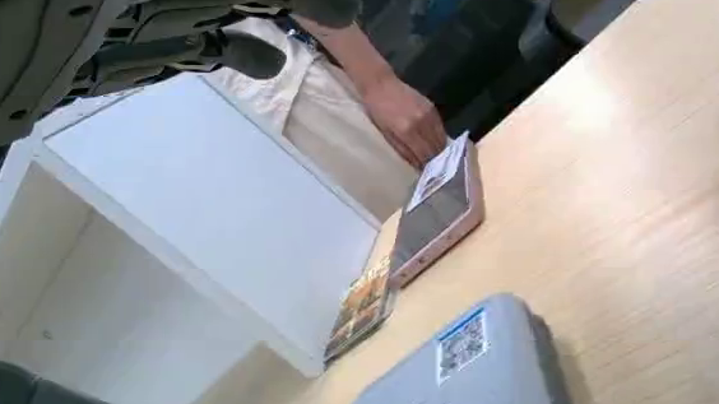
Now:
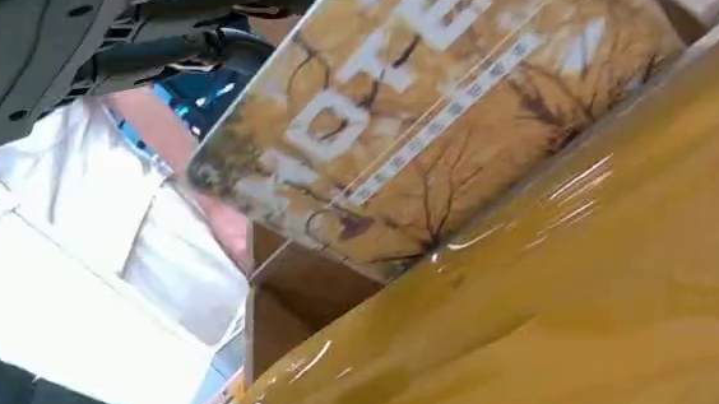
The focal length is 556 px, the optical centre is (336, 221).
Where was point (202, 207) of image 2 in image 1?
[356, 86]
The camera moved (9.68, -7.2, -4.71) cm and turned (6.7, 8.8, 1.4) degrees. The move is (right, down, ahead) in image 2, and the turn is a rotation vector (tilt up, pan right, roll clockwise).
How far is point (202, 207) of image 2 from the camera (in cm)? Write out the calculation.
In image 1: (356, 86)
Lens distortion: small
With the camera's turn undone = (356, 86) rotated by (-6.7, -8.8, -1.4) degrees = (268, 153)
Shift in x = 268 - 202 = 66 px
Pixels from centre = 268 - 336 = -68 px
Depth = (focal length · move right - pixels from centre · move ahead) / shift = (556 · 9.68 - (-68) · (-4.71)) / 66 = (5382.08 - 320.28) / 66 = 5061.8 / 66 = 76.7 cm
